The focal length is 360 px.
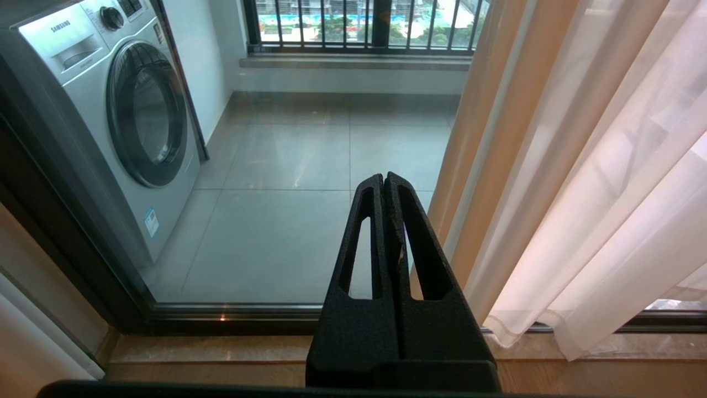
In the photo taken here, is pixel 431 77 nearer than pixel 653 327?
No

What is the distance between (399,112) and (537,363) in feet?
4.612

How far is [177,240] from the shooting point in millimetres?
1380

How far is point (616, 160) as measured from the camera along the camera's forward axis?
2.024 ft

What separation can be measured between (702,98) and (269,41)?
186.3 centimetres

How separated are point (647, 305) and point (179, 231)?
4.970 ft

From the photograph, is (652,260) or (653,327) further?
(653,327)

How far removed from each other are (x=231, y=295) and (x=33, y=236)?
581mm

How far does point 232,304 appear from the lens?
3.666 ft

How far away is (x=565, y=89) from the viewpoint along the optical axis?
0.400 metres

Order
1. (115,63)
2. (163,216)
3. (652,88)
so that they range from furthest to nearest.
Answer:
(163,216), (115,63), (652,88)

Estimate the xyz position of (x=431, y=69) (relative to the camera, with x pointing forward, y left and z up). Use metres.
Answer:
(2.013, -0.433, 0.759)

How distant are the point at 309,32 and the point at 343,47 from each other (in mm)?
202

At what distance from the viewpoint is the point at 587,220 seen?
71.2cm

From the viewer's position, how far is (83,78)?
0.885 m

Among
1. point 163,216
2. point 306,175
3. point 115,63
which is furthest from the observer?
point 306,175

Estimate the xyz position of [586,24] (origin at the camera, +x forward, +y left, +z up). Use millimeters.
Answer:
(359, -240, 184)

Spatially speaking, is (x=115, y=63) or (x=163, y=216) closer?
(x=115, y=63)

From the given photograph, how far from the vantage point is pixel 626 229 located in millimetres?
788

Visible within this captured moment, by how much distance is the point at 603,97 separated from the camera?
0.449 meters

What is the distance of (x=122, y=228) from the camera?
3.418 feet

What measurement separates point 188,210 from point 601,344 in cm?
159.8

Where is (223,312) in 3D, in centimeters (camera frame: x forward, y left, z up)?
(108.0, 40.7, -33.9)
